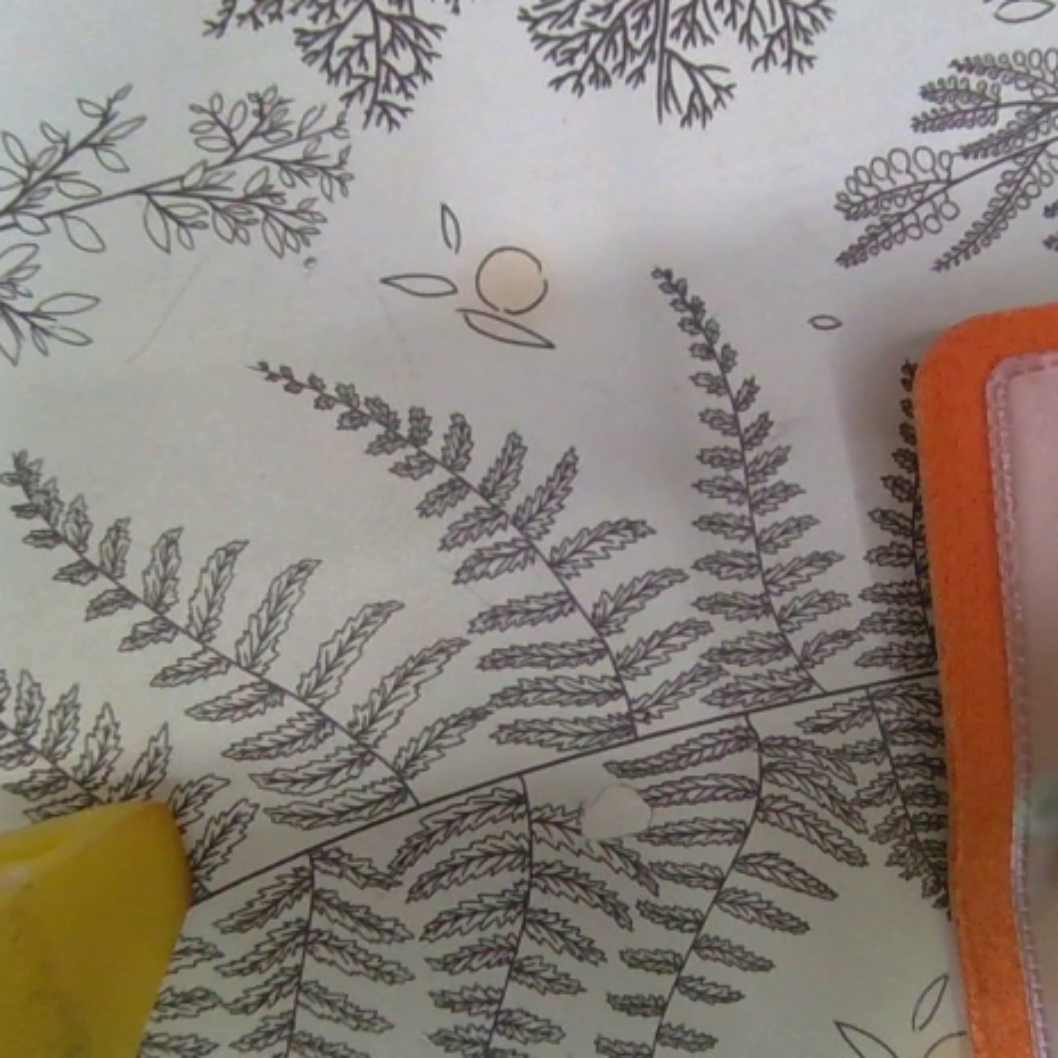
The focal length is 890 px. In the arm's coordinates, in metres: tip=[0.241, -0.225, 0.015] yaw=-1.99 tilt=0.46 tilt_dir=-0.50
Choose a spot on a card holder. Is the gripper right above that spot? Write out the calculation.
Card holder: at (965, 651)
Going straight down, the gripper lands at: (620, 830)
Error right in the picture ≈ 0.035 m
Error up in the picture ≈ 0.021 m
Picture right, in the arm's axes = (cos(yaw), sin(yaw)) = (cos(-1.99), sin(-1.99)) = (-0.407, -0.913)
Picture up, in the arm's axes = (-sin(yaw), cos(yaw)) = (0.913, -0.407)
Move = error right × picture right + error up × picture up = 0.035 × (-0.407, -0.913) + 0.021 × (0.913, -0.407) = (0.005, -0.041) m
New position = tip + move = (0.241, -0.225) + (0.005, -0.041) = (0.246, -0.266) m
Distance to move = √(0.005² + (-0.041)²) = 0.041 m
Lined up (within 0.02 m)? 0.041 ≥ 0.02, so no
